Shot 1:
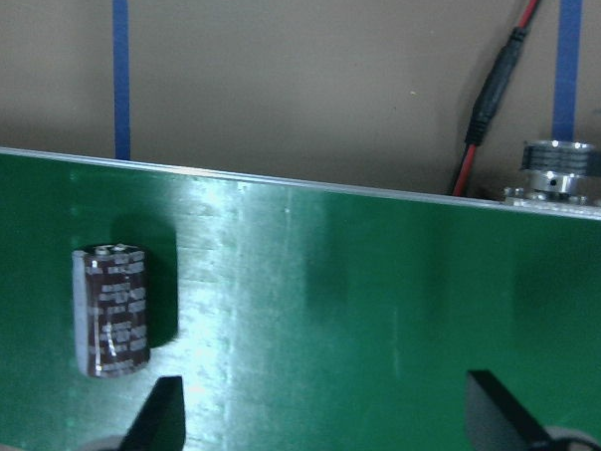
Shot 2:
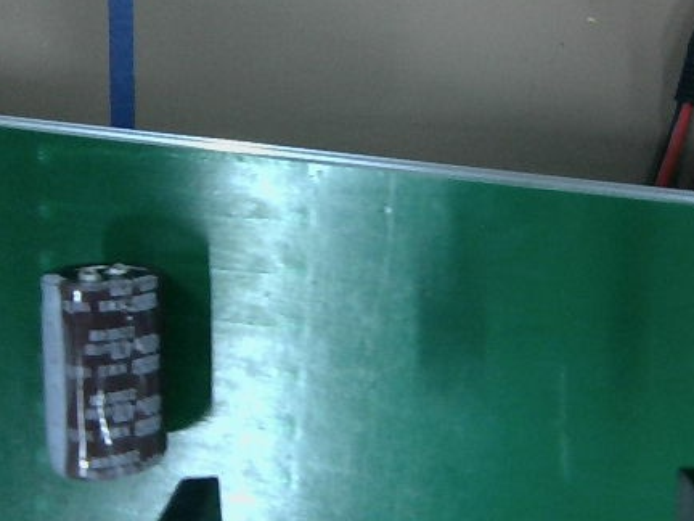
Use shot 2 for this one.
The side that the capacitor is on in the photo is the left.
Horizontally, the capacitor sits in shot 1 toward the left.
